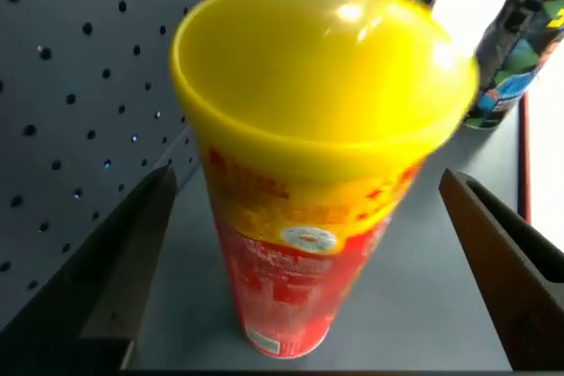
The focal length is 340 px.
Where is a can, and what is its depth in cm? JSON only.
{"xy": [527, 30], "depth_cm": 28.4}
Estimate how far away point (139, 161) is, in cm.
24.5
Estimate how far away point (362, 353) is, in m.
0.229
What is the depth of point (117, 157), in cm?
22.3
